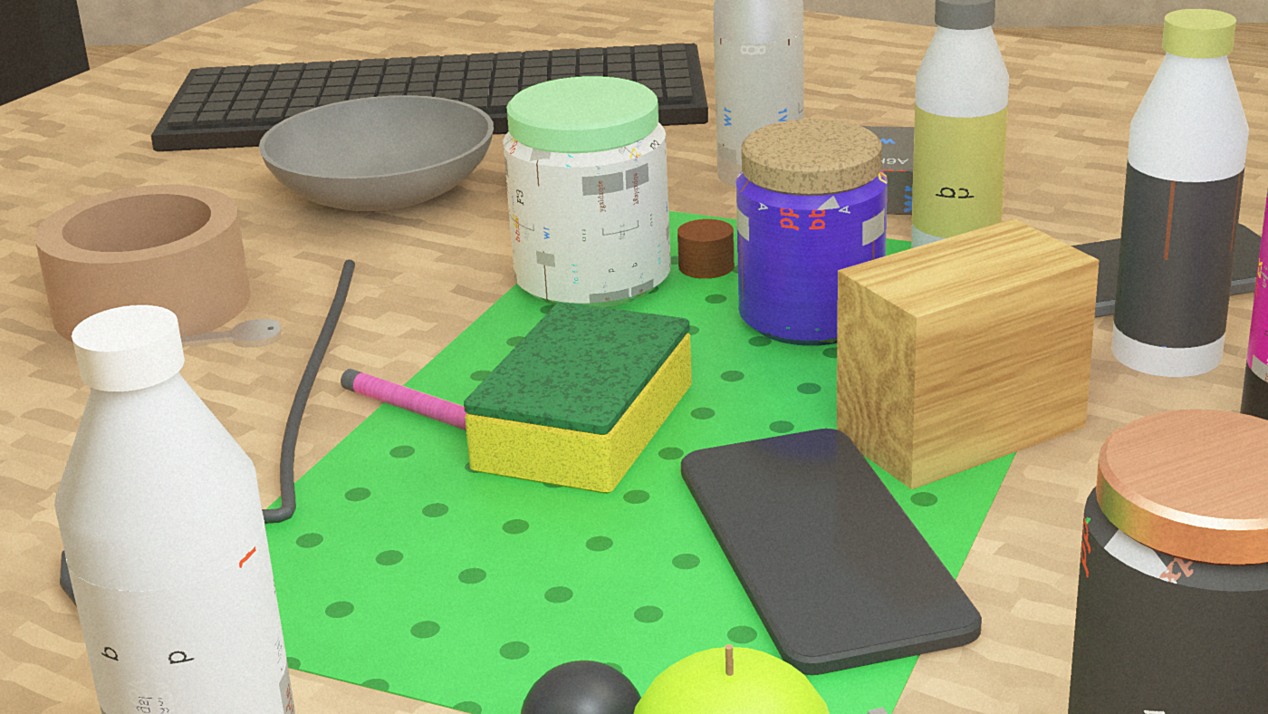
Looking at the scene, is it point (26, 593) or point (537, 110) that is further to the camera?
point (537, 110)

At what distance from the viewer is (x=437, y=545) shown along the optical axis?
2.440ft

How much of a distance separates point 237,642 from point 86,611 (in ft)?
0.15

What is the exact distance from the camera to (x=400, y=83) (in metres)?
1.22

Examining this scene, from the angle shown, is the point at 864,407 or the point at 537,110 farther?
the point at 537,110

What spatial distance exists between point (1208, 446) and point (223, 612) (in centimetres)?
29.6

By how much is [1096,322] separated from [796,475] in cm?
21.9

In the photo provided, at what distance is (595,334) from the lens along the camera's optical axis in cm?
82.8

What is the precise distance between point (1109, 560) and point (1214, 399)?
13.26 inches

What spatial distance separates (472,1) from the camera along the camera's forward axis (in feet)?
4.74

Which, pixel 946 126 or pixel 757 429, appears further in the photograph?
pixel 946 126

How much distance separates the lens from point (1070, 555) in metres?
0.72

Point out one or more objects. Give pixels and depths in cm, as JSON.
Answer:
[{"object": "sponge", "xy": [579, 397], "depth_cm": 77.6}]

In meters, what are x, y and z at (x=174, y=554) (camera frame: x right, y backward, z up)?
(-0.135, -0.533, -0.058)

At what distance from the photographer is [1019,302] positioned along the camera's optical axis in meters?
0.75

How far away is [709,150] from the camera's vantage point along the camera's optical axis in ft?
3.70

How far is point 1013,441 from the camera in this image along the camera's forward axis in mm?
784

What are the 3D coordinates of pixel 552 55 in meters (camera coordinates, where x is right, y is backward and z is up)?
(-0.056, -1.256, 0.208)
